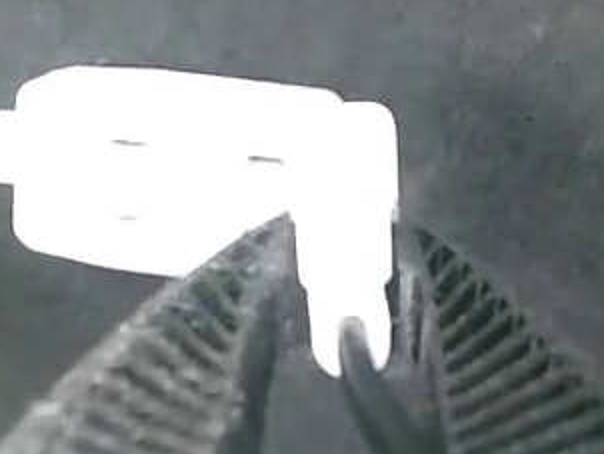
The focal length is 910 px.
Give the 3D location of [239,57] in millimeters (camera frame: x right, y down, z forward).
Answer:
(-10, -28, 148)

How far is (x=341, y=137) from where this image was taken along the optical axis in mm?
121

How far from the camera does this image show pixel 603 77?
14.0 cm

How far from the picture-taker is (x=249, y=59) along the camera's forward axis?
0.147 meters

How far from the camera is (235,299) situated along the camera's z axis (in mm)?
113

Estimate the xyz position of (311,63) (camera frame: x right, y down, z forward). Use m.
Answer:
(0.001, -0.027, 0.146)

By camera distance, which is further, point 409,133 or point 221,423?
point 409,133

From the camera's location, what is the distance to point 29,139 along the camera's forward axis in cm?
14.8

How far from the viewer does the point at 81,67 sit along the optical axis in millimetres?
153

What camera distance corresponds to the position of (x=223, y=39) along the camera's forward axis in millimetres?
147

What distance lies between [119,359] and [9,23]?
0.074m

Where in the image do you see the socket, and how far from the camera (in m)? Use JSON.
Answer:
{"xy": [171, 163], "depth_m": 0.142}

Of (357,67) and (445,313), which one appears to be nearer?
(445,313)

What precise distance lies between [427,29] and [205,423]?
7.5cm

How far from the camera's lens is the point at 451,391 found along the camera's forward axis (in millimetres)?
96

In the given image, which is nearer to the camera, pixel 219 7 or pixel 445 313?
pixel 445 313

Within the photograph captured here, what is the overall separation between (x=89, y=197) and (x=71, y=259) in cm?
2.3
